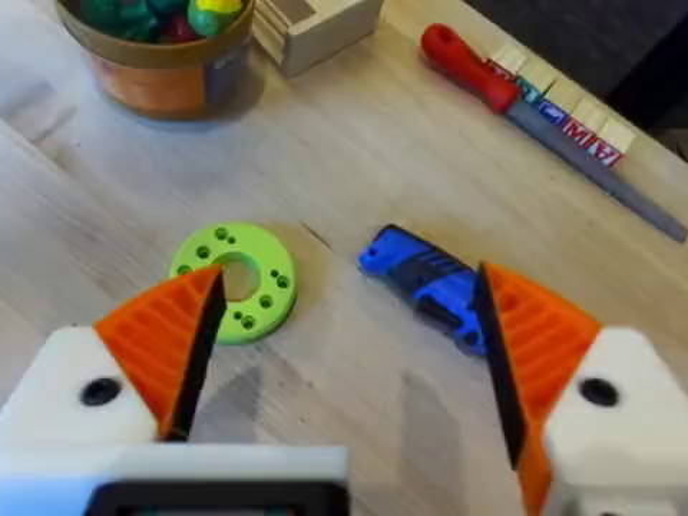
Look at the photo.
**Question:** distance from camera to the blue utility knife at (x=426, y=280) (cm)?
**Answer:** I'd estimate 38.3 centimeters.

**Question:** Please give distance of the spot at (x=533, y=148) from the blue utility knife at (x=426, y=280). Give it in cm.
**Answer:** Looks like 20.1 centimeters.

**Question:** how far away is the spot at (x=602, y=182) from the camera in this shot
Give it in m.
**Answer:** 0.488 meters, roughly.

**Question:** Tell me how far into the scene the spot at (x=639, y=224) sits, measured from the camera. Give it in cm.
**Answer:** Roughly 48.3 centimeters from the viewpoint.

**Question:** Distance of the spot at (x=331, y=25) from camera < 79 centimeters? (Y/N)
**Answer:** Y

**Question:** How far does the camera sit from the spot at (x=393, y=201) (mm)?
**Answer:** Looks like 441 millimeters.

